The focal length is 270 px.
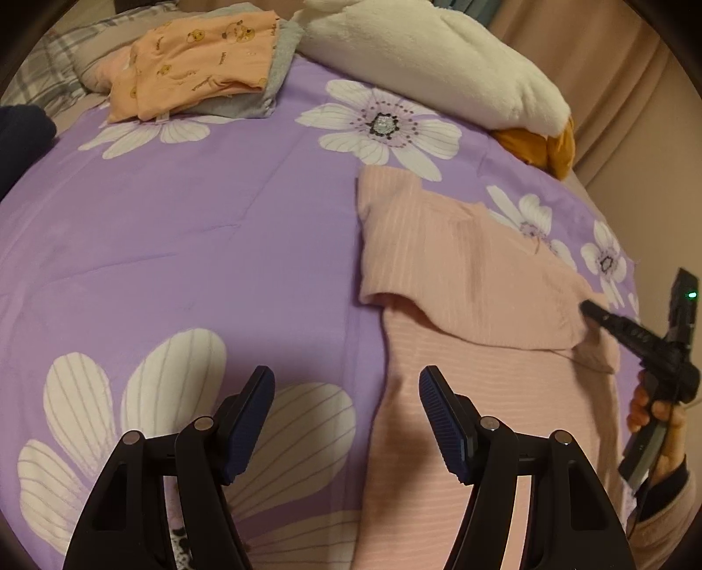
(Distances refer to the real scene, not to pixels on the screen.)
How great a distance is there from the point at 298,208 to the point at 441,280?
0.433 ft

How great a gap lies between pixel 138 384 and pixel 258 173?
0.210m

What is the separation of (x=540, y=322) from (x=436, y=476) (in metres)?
0.197

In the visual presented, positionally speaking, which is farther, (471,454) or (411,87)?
(411,87)

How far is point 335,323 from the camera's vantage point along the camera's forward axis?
17.0 cm

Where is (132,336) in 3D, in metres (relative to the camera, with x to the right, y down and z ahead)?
(-0.130, 0.021, 0.123)

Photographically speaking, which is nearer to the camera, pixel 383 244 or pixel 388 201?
pixel 383 244

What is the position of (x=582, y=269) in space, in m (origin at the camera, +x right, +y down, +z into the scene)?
(0.438, -0.060, 0.369)

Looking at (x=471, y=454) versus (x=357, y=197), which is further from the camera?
(x=357, y=197)

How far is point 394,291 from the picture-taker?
17.5 cm

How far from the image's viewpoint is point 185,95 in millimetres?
240

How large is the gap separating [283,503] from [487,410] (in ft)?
0.468

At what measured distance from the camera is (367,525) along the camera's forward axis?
106 millimetres

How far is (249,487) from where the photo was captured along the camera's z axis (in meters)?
0.104

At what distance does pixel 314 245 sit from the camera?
0.200 meters

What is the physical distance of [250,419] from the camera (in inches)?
3.35

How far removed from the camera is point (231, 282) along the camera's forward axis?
16.3 centimetres
